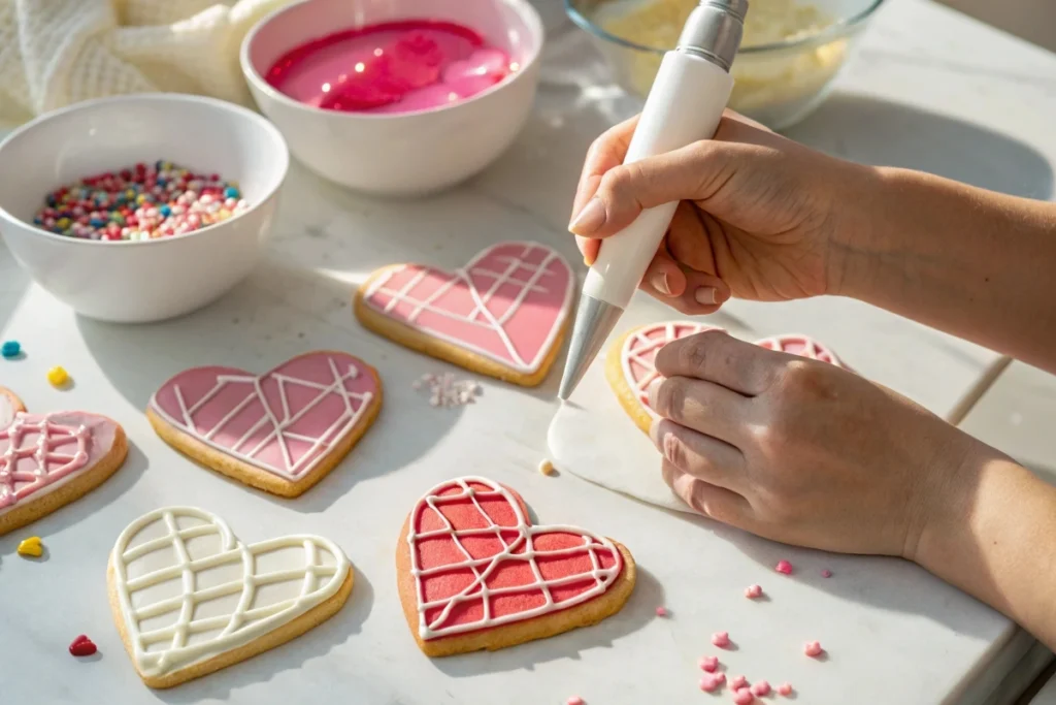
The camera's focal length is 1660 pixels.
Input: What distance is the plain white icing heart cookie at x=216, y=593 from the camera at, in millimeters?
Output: Maybe 500 mm.
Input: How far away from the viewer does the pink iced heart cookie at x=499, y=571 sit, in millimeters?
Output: Looks like 505 mm.
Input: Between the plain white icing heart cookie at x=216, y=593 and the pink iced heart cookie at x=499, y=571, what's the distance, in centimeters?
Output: roughly 8.6 cm
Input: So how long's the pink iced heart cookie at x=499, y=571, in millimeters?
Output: Probably 72 mm.
